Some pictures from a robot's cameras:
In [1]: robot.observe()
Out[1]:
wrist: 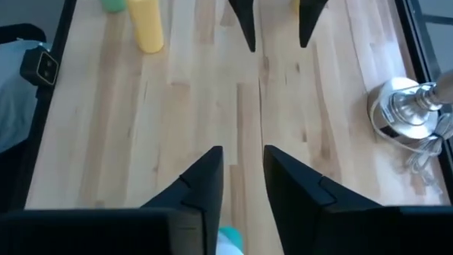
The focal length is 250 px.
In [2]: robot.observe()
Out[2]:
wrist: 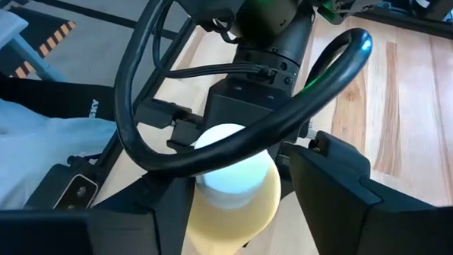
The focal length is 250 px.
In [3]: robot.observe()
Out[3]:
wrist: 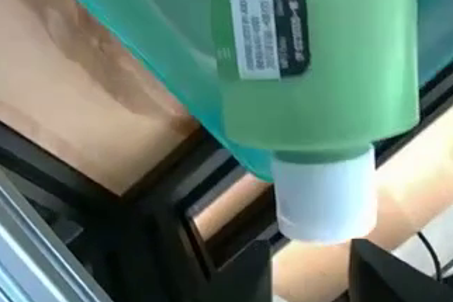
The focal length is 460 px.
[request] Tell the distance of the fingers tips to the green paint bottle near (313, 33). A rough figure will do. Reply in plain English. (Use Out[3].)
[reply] The fingertips are 2 in from the green paint bottle near (313, 33).
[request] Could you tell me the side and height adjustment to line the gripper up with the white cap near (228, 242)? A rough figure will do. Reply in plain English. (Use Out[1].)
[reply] Needs 0 in to the left and 7 in down to point at the white cap near (228, 242).
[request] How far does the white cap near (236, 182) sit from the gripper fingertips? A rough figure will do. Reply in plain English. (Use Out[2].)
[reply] The fingertips are 1 in from the white cap near (236, 182).
